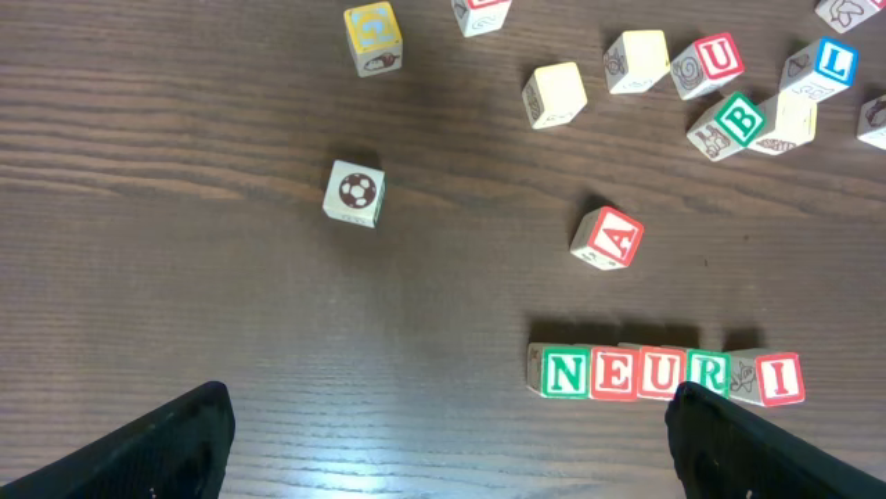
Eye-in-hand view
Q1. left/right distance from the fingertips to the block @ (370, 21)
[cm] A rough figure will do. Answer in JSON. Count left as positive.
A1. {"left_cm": 5}

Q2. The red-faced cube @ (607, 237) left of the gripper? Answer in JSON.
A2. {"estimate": false}

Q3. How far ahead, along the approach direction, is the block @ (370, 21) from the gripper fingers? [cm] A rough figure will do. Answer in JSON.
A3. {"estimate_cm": 24}

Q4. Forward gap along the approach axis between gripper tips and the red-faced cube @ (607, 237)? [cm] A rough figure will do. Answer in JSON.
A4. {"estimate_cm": 18}

